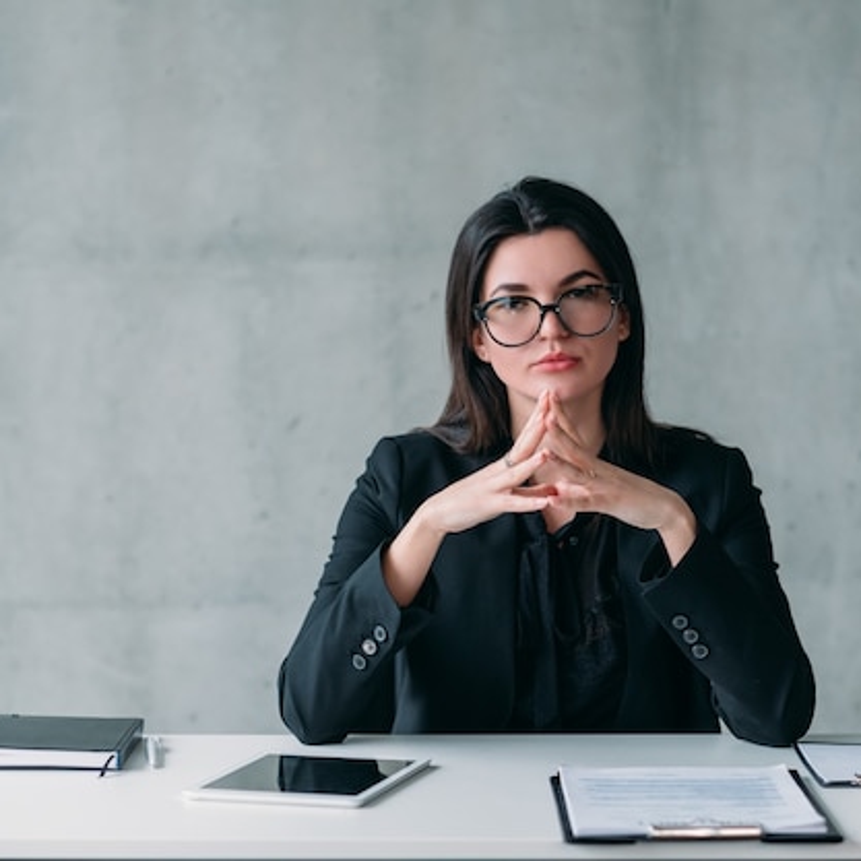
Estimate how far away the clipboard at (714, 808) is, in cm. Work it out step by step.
Edges: (556, 805), (821, 805)
Real span ≈ 31.5 cm
Apparent span = 821 - 556 = 265 px
Focal length ≈ 1420 px
Distance from the camera = focal length · real span / apparent span = 1420 · 31.5 / 265 = 168.8 cm
